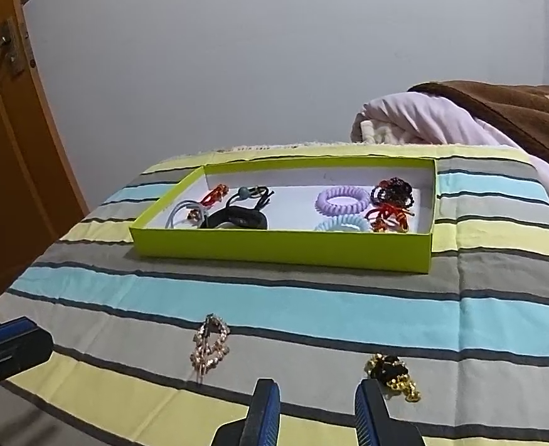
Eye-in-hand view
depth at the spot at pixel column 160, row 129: 136.6 centimeters
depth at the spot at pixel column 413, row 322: 22.6 centimeters
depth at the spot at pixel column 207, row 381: 22.0 centimeters
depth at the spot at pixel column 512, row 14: 128.1 centimeters
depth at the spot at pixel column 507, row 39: 133.6 centimeters
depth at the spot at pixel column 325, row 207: 36.1 centimeters
